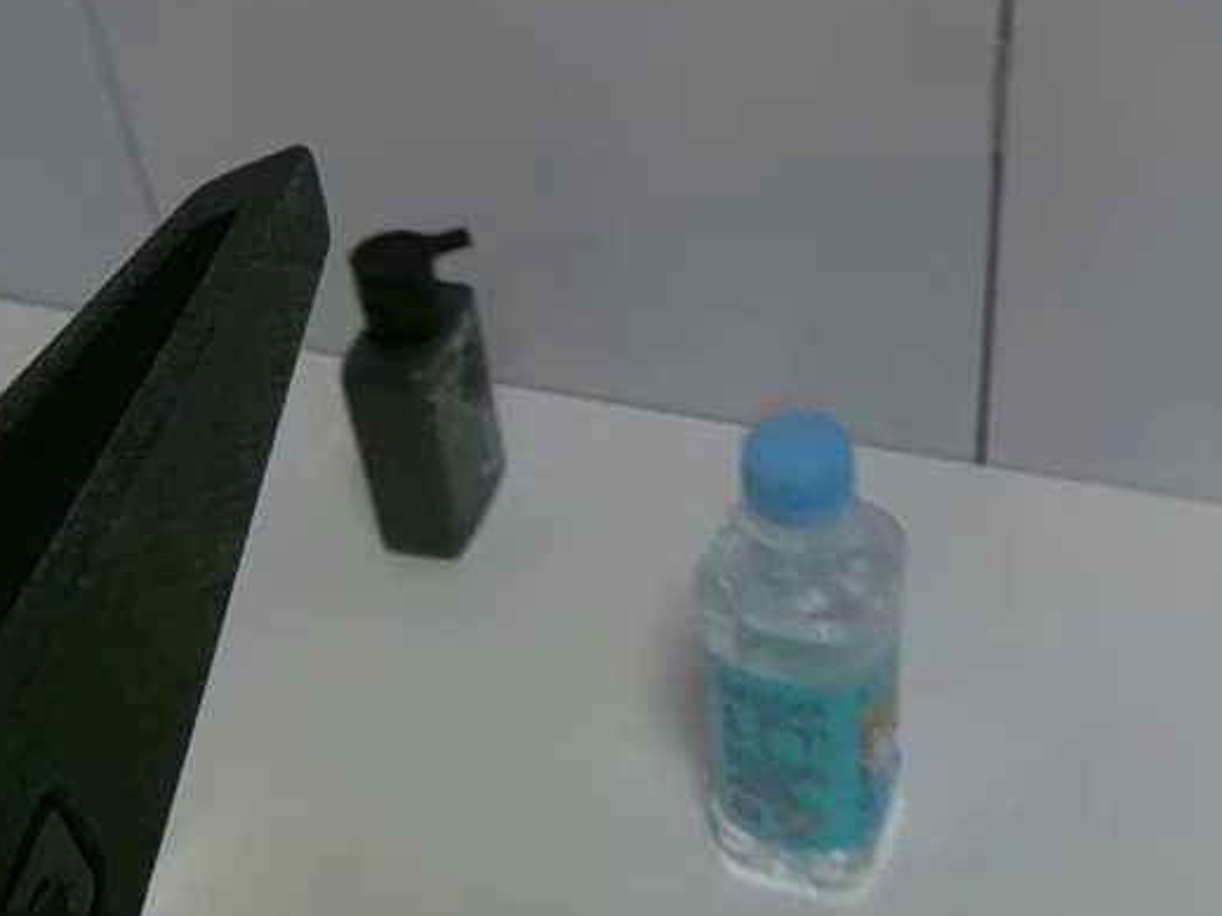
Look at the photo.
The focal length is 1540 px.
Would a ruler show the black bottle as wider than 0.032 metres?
Yes

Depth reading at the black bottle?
Roughly 0.596 metres from the viewpoint.

